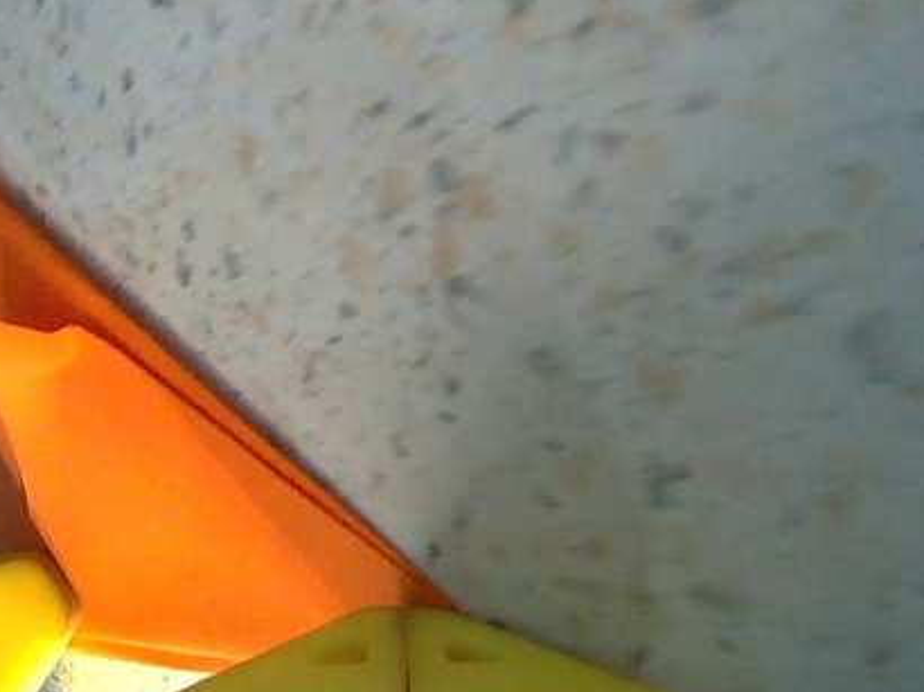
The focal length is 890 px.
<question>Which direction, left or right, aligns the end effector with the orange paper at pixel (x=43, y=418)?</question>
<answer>left</answer>
